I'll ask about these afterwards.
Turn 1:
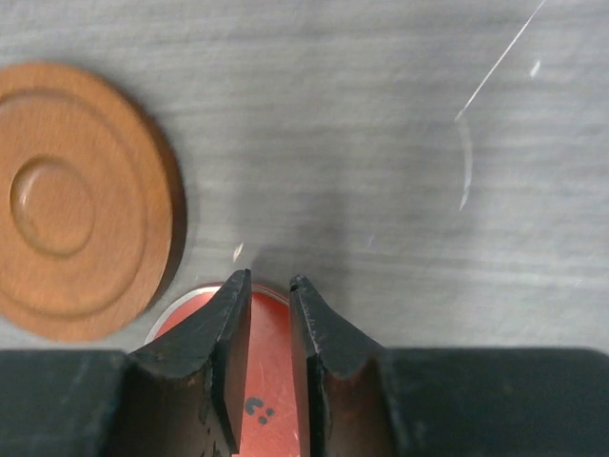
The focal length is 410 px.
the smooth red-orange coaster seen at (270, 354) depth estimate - 15.6 cm
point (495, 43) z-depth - 12.5 cm
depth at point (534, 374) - 3.4 cm
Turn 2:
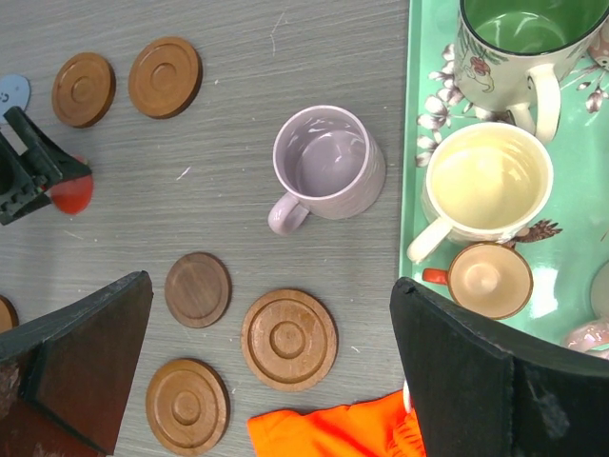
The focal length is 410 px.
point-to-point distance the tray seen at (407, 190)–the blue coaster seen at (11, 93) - 62.7 cm
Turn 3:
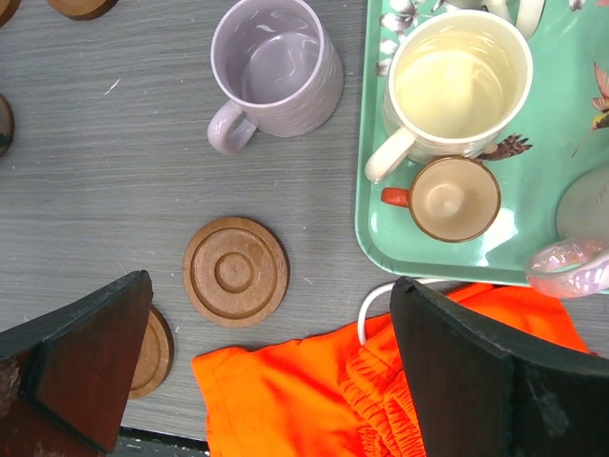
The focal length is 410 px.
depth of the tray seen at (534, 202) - 35.5 cm
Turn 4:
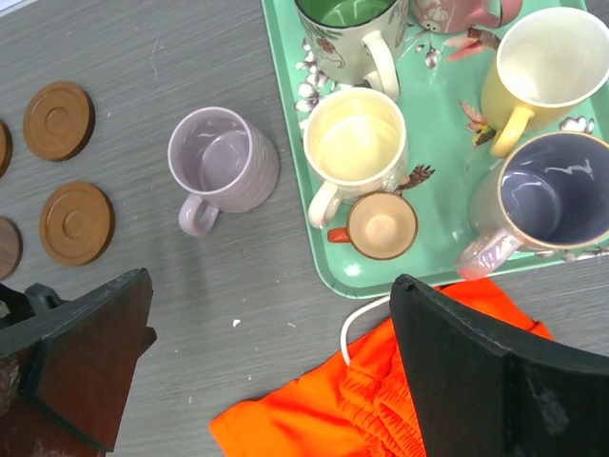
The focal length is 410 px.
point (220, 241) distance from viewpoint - 48.0 cm
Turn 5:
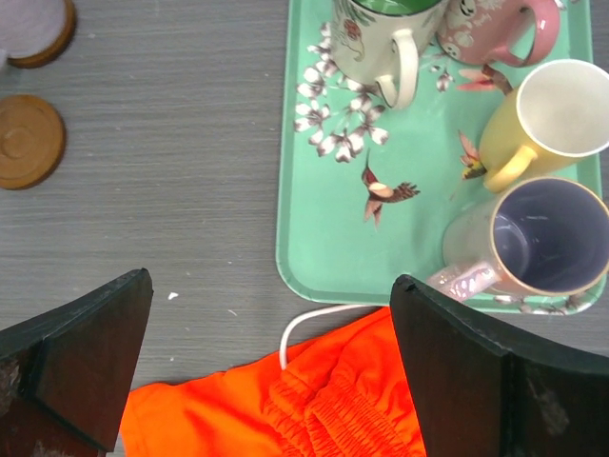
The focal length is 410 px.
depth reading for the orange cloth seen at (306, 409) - 33.3 cm
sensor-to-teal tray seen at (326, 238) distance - 41.9 cm
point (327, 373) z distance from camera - 36.9 cm
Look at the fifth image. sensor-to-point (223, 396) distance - 38.6 cm
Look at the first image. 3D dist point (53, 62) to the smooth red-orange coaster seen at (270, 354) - 13.3 cm
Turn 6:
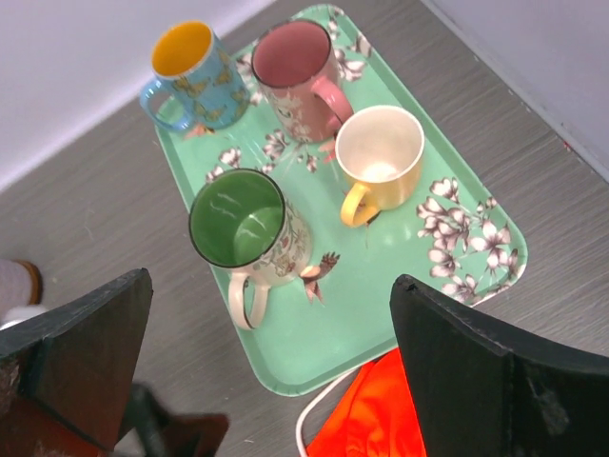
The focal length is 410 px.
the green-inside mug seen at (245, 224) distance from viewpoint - 49.3 cm
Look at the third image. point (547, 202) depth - 35.3 cm
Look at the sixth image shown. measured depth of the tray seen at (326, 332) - 44.7 cm
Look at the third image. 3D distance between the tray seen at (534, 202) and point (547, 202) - 1.0 cm
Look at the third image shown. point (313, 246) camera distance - 39.5 cm
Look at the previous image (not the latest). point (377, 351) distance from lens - 37.2 cm
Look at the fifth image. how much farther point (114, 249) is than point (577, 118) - 6.0 cm
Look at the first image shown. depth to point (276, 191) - 14.6 cm
